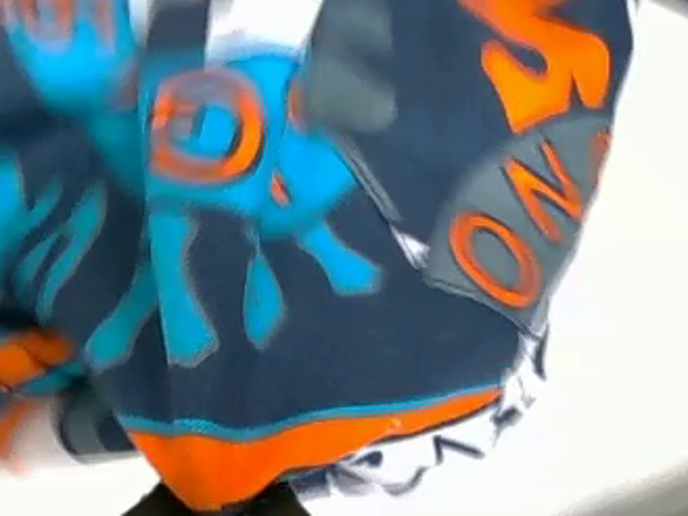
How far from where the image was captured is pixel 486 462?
51.1 centimetres

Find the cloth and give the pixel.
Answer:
(199, 166)

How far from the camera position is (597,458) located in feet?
1.818

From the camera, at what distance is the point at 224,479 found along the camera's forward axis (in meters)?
0.110

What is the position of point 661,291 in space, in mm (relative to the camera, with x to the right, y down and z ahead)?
(204, 23, 547)

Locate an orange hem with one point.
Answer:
[239, 458]

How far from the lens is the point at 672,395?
573mm

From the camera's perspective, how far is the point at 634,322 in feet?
1.774

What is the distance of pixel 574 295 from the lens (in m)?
0.514

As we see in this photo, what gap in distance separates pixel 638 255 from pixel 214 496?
471 millimetres

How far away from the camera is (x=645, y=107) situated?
0.507 meters

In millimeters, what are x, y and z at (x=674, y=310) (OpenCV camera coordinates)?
(215, 36, 555)

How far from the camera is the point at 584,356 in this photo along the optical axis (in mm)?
528
